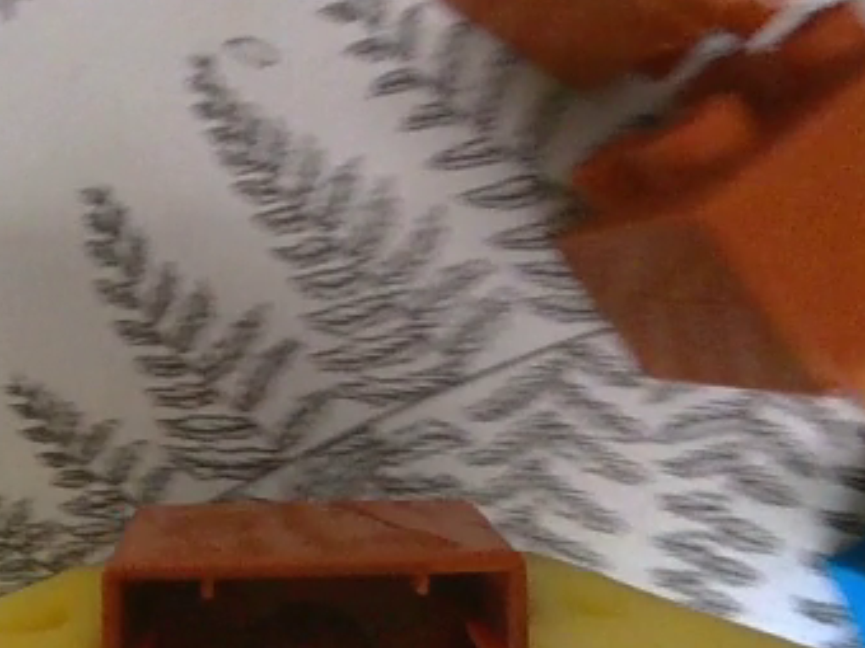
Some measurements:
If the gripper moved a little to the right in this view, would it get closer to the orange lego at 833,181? yes
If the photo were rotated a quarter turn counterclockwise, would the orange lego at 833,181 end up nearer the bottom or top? top
